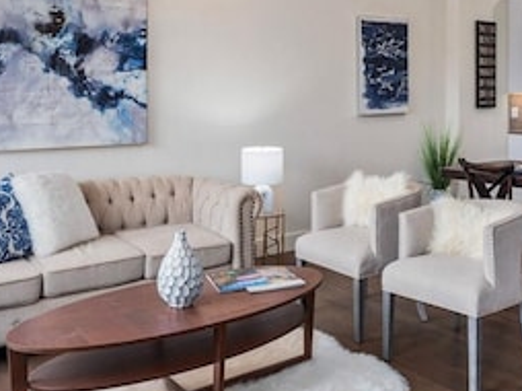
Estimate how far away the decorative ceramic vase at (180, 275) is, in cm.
278.9
